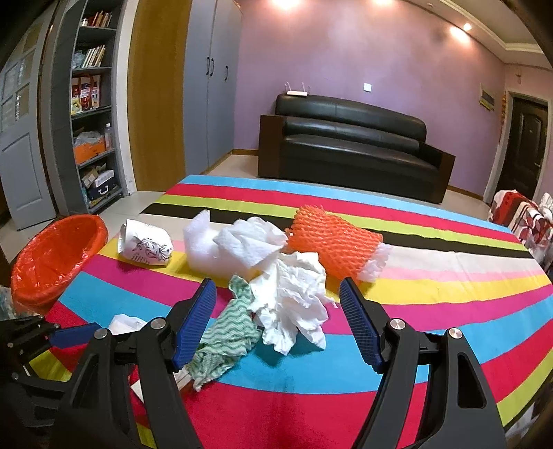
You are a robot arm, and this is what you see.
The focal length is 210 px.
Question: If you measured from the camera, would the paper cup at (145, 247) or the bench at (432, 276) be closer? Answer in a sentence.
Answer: The paper cup is closer.

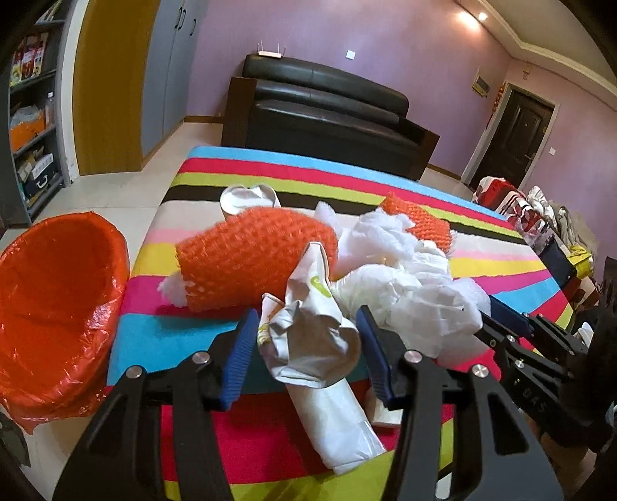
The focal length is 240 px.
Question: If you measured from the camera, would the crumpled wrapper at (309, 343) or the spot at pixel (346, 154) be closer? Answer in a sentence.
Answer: The crumpled wrapper at (309, 343) is closer.

